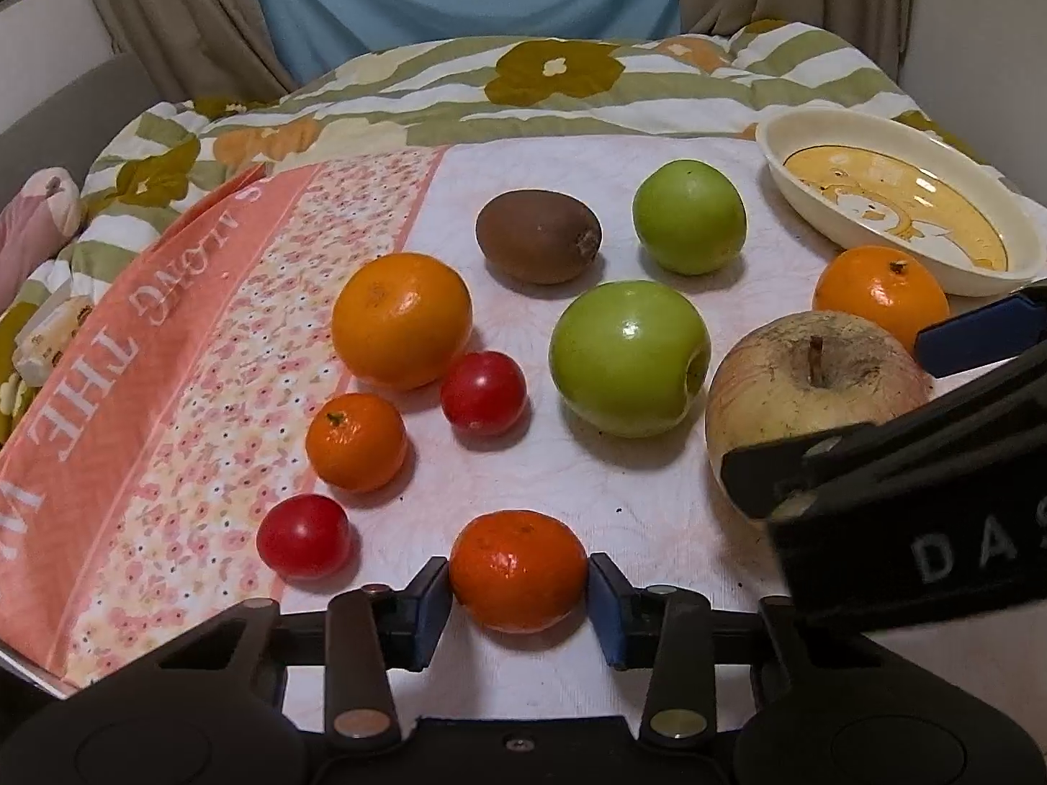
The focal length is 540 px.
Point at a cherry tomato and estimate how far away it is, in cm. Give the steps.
Position in the image: (484, 391)
Edge pixels: (441, 393), (526, 393)
Size in pixels = 526 - 441 = 85 px
Physical size ≈ 3.1 cm
Distance from the camera = focal length × physical size / size in pixels = 540 × 3.1 / 85 = 19.7 cm
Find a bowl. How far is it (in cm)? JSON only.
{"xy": [891, 186], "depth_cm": 26.2}
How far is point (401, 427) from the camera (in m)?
0.190
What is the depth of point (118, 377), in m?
0.224
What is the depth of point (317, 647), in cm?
9.7
